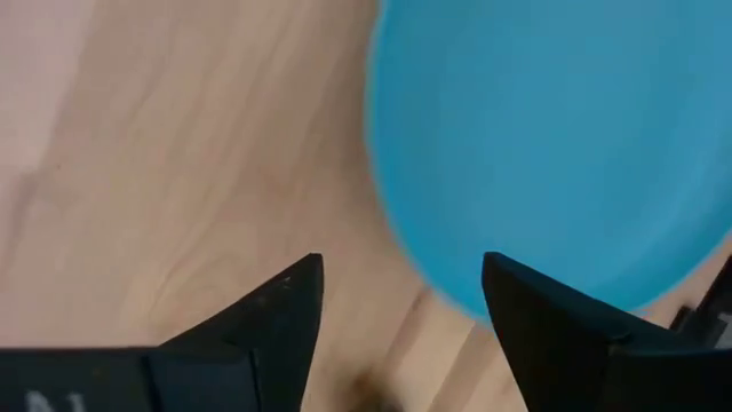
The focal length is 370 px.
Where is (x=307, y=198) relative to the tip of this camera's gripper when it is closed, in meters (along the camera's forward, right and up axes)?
(0.066, -0.039, 0.024)

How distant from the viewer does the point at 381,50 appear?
0.16 meters

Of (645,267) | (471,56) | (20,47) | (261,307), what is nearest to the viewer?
(261,307)

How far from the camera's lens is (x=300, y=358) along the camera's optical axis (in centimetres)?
8.4

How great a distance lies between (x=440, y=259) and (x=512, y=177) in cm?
6.0

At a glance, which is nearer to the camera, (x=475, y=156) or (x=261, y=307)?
(x=261, y=307)

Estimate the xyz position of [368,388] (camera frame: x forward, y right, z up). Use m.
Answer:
(0.212, 0.000, -0.103)

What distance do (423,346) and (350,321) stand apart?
1.95 inches

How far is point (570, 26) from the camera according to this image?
0.19 metres

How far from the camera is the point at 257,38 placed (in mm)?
155

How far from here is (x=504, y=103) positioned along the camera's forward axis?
7.33 inches

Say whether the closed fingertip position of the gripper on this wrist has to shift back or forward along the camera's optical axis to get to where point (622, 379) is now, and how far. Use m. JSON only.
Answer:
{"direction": "back", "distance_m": 0.055}

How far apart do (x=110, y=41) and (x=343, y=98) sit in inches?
3.68

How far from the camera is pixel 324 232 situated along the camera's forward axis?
0.597ft

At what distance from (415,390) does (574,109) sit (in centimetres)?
18.5

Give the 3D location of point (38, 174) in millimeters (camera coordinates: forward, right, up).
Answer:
(144, -130, 14)

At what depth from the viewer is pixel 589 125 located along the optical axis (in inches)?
8.02

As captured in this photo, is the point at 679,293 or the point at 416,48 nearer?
the point at 416,48

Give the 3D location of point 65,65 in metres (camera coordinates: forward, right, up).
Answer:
(0.138, -0.114, 0.054)

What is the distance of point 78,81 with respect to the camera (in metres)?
0.14

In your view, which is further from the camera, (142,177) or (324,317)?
(324,317)

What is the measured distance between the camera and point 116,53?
0.14 metres

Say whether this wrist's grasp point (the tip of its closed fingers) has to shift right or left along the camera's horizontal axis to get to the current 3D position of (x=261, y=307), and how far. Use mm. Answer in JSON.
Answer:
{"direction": "left", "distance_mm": 31}

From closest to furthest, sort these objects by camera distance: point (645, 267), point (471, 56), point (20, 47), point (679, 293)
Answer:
point (20, 47), point (471, 56), point (645, 267), point (679, 293)

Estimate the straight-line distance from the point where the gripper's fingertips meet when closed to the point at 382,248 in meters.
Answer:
0.08

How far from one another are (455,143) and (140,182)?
0.14 m

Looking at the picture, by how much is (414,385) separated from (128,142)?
19.6 cm
